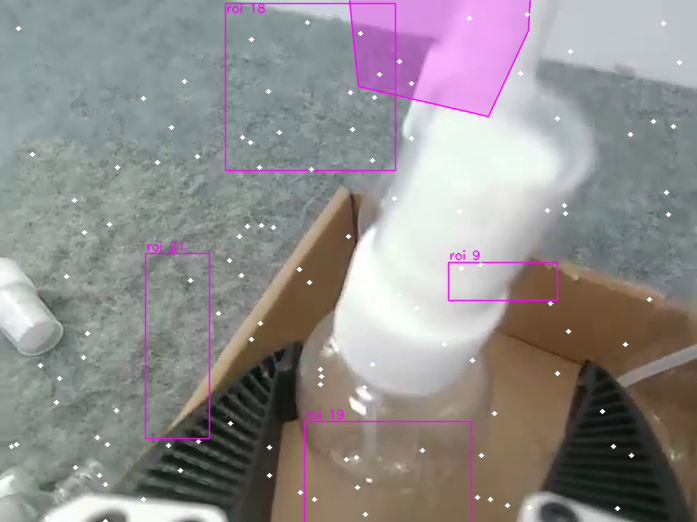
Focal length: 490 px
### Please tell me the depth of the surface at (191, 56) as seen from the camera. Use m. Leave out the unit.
0.346

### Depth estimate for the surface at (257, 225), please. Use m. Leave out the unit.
0.259

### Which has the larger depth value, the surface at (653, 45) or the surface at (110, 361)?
surface at (653, 45)

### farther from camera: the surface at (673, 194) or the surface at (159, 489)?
surface at (673, 194)

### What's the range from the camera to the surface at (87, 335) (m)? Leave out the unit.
0.223

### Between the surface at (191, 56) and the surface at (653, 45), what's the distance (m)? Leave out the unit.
0.317

